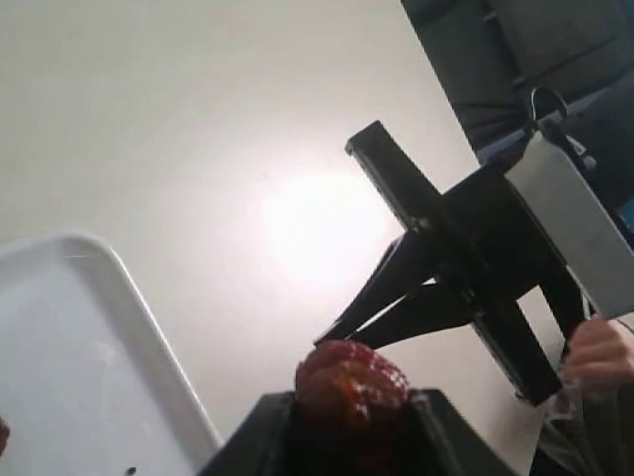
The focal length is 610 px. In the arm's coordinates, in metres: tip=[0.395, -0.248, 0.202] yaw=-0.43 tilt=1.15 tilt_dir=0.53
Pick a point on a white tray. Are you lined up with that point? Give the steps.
White tray: at (54, 336)
Where the gripper would land, going straight down: (353, 435)
Error right in the picture ≈ 0.045 m, after correcting for the viewing angle (in raw pixels, the point is left of the landing spot)
Error up in the picture ≈ 0.090 m
Picture right, in the arm's axes = (cos(yaw), sin(yaw)) = (cos(-0.43), sin(-0.43)) = (0.909, -0.417)
Picture up, in the arm's axes = (-sin(yaw), cos(yaw)) = (0.417, 0.909)
Move = error right · picture right + error up · picture up = 0.045 · (0.909, -0.417) + 0.090 · (0.417, 0.909) = (0.078, 0.063) m
New position = tip + move = (0.395, -0.248) + (0.078, 0.063) = (0.473, -0.185) m
Distance to move = √(0.078² + 0.063²) = 0.100 m
Lined up (within 0.02 m)? 0.100 ≥ 0.02, so no
